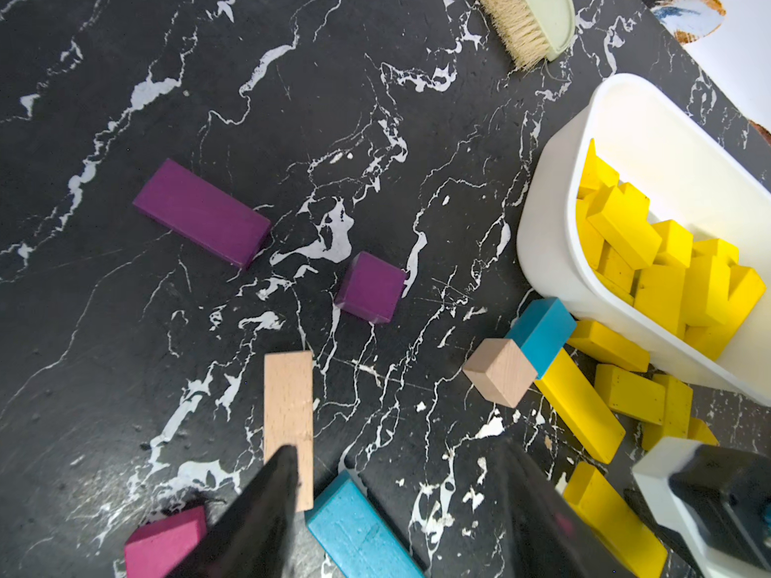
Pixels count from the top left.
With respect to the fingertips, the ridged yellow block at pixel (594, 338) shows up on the right side of the frame.
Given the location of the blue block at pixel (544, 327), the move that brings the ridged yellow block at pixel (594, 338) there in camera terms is 4cm left, 1cm up and 1cm back.
